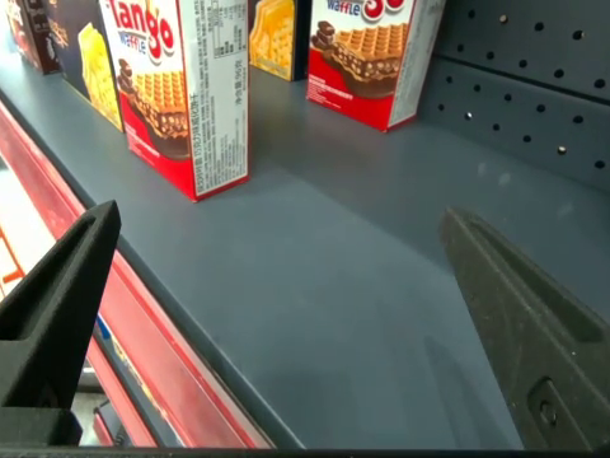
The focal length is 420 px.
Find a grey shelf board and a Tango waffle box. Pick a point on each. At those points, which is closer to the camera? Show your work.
Grey shelf board: pixel (295, 272), depth ≈ 22.9 cm
Tango waffle box: pixel (374, 33), depth ≈ 32.2 cm
Comparison: 22.9 < 32.2
Closer: grey shelf board
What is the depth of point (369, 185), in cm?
29.3
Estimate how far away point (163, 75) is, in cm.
24.0
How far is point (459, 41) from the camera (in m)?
0.32
